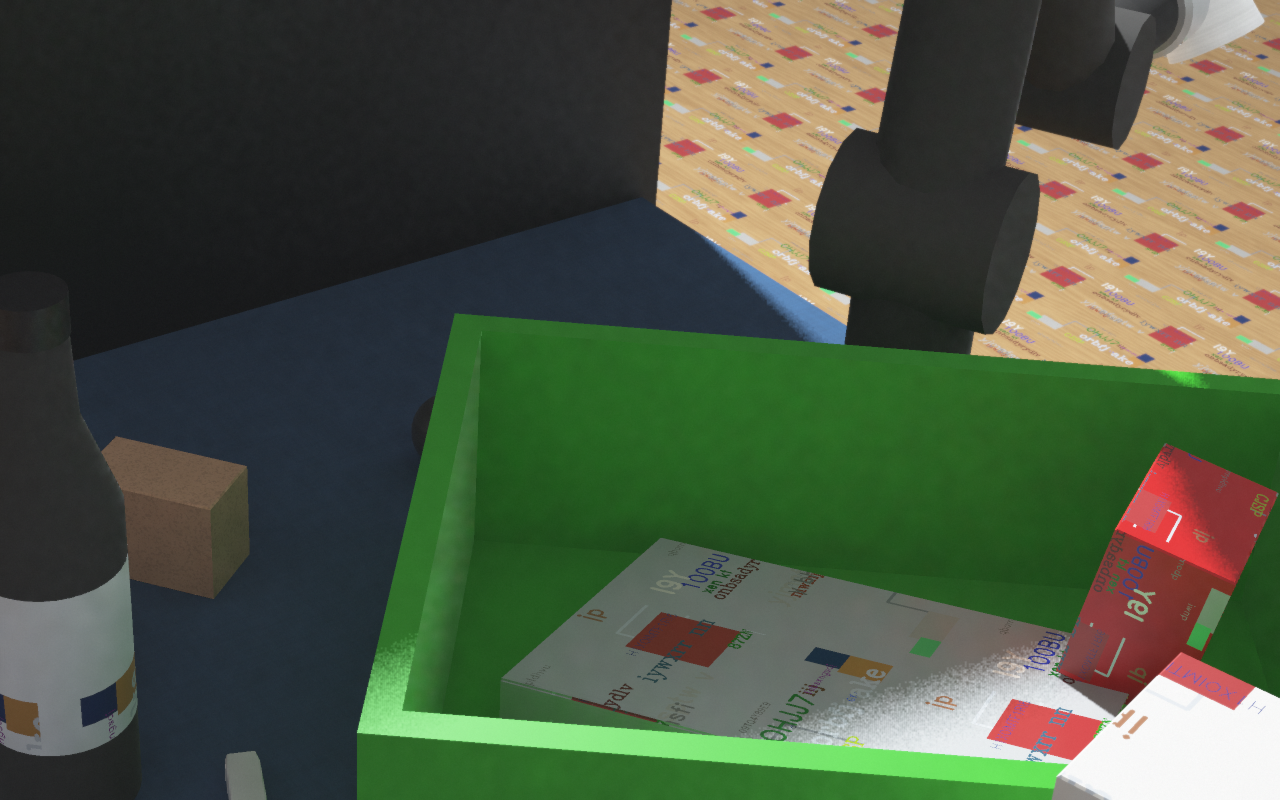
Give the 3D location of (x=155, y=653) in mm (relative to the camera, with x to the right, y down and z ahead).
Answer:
(-216, 113, 996)

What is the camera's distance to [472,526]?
106.4cm

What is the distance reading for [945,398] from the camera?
40.51 inches

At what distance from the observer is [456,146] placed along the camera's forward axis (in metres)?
1.30

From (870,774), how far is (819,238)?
1.191 ft

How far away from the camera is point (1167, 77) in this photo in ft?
13.50

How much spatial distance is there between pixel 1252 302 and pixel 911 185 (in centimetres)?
245.4

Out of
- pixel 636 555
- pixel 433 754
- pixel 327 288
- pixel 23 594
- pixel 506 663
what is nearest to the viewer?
pixel 433 754

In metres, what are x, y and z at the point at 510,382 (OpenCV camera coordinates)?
(-0.060, -0.008, 1.034)

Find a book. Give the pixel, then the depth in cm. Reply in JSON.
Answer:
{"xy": [804, 665], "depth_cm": 94.0}

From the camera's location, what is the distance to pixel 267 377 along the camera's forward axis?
3.945ft

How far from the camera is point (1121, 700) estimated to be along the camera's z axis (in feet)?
3.03

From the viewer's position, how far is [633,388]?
1033 mm

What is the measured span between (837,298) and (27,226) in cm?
223.6

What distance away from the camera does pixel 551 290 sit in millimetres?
1307

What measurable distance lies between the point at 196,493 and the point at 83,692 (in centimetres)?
16.7

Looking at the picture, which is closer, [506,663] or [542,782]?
[542,782]

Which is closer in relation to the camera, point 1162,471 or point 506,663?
point 1162,471
